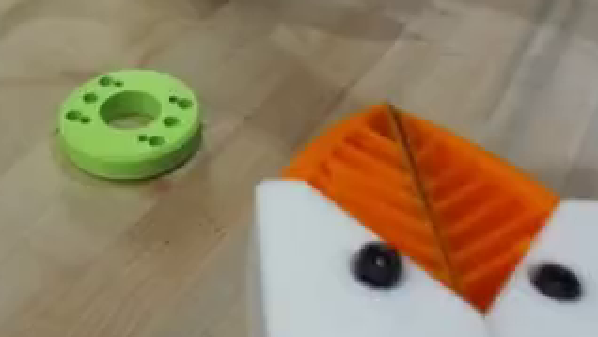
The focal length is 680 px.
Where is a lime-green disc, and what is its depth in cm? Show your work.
Pixel: (130, 113)
Opposite edges: (59, 125), (200, 125)
Apparent span = 200 − 59 = 141 px
True span ≈ 8.5 cm
Distance from the camera = focal length × true span / apparent span = 680 × 8.5 / 141 = 41.0 cm
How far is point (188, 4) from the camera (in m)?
0.569
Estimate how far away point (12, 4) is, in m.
0.564
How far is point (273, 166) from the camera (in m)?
0.417
